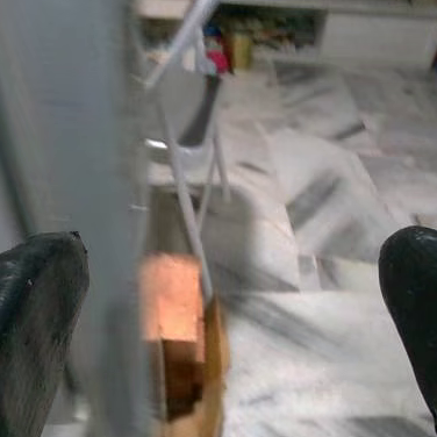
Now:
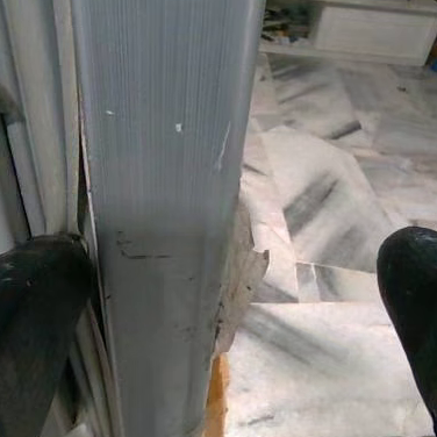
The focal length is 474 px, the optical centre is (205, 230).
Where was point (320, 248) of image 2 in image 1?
[321, 241]
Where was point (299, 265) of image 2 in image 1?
[300, 257]
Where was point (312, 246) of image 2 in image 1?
[313, 240]
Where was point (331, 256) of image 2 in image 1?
[333, 248]
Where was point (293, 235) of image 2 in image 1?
[295, 229]
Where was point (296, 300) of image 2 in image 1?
[297, 290]
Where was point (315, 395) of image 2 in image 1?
[314, 377]
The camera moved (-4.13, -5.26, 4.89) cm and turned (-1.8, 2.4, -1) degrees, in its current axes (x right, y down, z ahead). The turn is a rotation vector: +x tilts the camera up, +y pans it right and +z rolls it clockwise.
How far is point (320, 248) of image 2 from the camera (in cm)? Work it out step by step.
In image 1: (321, 241)
Lens distortion: small
With the camera's turn undone = (321, 241) rotated by (1.8, -2.4, 1) degrees = (300, 228)
Shift in x = 300 - 320 = -20 px
Pixels from centre = 300 - 205 = 95 px
Depth = (focal length * move right - pixels from centre * move ahead) / shift = (474 * (-4.13) - 95 * 4.89) / (-20) = (-1957.62 - 464.55) / (-20) = -2422.17 / (-20) = 121.1 cm
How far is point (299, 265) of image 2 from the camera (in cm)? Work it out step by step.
In image 1: (300, 257)
Lens distortion: small
With the camera's turn undone = (300, 257) rotated by (1.8, -2.4, 1) degrees = (279, 243)
Shift in y = 243 - 265 = -22 px
Pixels from centre = 243 - 230 = 13 px
Depth = (focal length * move down - pixels from centre * move ahead) / shift = (474 * (-5.26) - 13 * 4.89) / (-22) = (-2493.24 - 63.57) / (-22) = -2556.81 / (-22) = 116.2 cm
